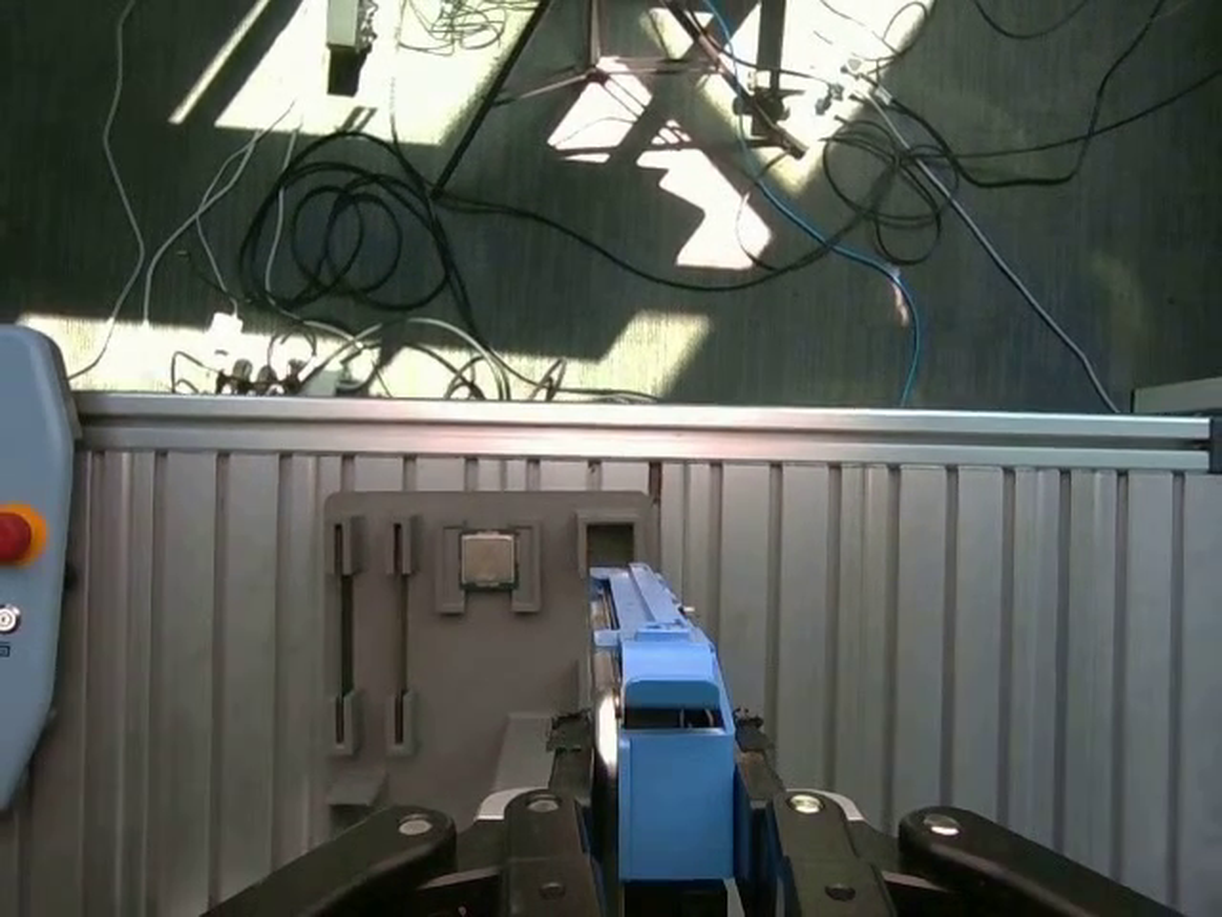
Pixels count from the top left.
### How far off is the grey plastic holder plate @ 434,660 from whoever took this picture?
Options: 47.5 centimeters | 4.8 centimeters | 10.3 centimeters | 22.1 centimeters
47.5 centimeters

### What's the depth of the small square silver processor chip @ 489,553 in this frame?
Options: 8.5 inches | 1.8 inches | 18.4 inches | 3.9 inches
18.4 inches

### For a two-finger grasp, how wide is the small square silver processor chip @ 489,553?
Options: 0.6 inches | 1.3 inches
1.3 inches

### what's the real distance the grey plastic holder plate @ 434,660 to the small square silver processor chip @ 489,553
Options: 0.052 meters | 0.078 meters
0.078 meters

